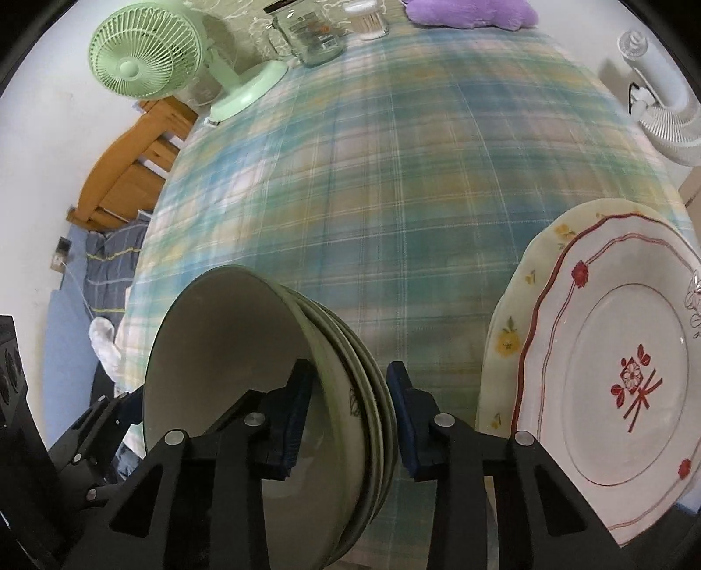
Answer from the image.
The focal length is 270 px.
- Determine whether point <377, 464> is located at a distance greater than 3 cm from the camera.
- yes
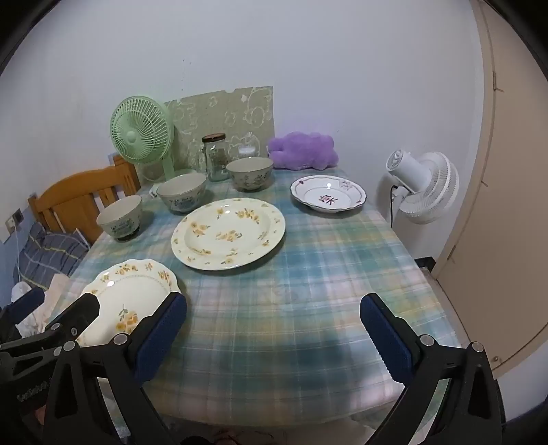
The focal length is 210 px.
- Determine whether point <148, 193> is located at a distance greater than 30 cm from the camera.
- yes
